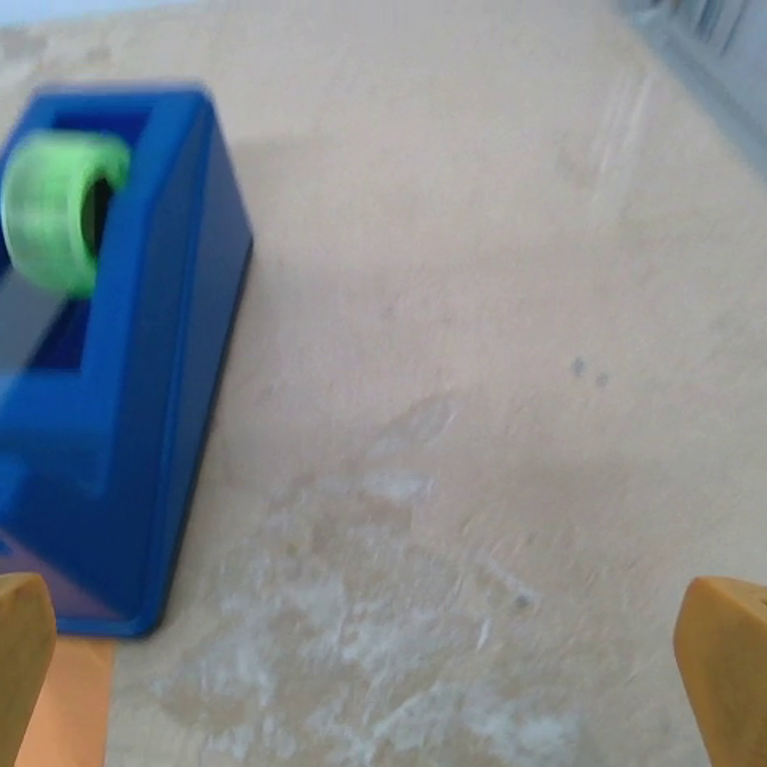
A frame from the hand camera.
When packing items in order from the camera's right side to its left side, would the gripper be packed before the green roll?
[a] no
[b] yes
[b] yes
If this photo were printed on thin paper and viewed from the back against a light, which side would the green roll be on, left or right?
[a] right
[b] left
[a] right
